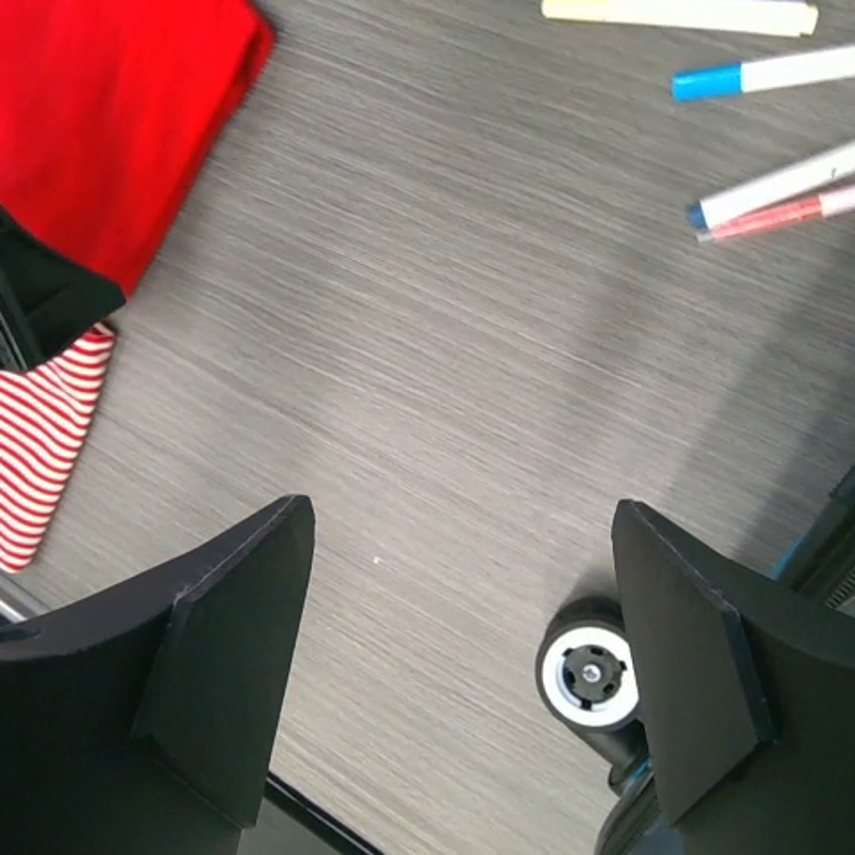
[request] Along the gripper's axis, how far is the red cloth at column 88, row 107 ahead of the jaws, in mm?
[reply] 333
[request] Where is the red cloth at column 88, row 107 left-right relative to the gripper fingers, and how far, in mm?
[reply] 231 left
